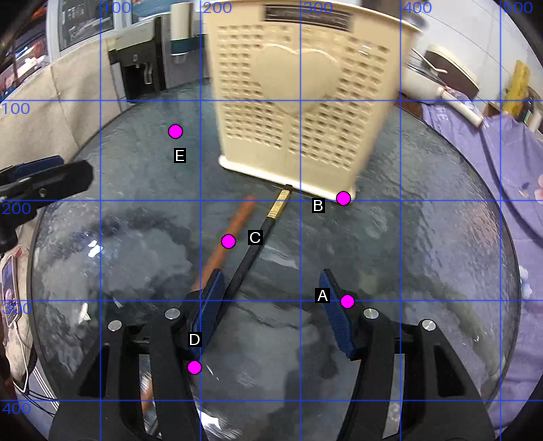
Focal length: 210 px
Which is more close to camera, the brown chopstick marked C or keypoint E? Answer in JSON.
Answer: {"result": "brown chopstick marked C"}
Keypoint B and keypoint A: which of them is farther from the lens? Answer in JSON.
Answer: {"result": "keypoint B"}
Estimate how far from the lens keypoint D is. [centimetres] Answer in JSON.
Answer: {"result_cm": 9.6}
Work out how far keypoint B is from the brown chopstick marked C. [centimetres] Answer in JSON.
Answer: {"result_cm": 10.7}
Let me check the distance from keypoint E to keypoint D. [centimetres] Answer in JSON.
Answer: {"result_cm": 27.8}
